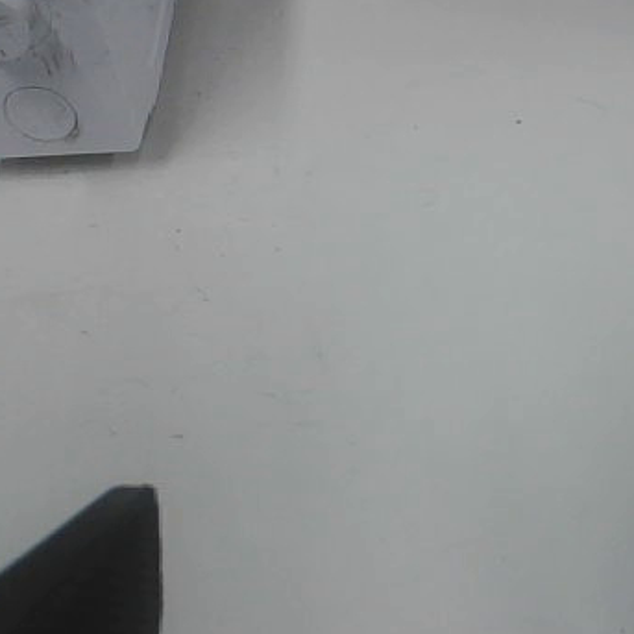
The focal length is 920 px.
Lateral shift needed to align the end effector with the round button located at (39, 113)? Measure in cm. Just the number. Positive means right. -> -19.2
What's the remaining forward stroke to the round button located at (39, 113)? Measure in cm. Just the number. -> 39.8
